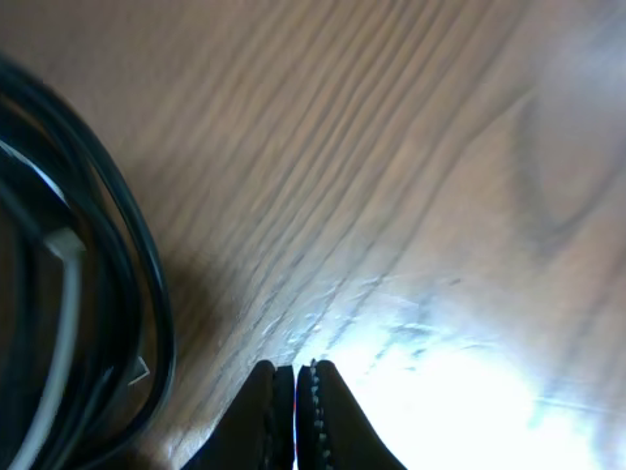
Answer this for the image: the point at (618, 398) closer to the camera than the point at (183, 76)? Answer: No
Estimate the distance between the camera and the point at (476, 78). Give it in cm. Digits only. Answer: 15.5
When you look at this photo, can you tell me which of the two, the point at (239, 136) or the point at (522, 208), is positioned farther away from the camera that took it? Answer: point at (522, 208)
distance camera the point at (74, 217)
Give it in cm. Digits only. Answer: 11.3
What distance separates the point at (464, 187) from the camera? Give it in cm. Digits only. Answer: 15.1
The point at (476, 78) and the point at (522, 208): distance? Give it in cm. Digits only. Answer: 5.0
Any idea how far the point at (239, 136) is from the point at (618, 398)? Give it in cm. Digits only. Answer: 17.2
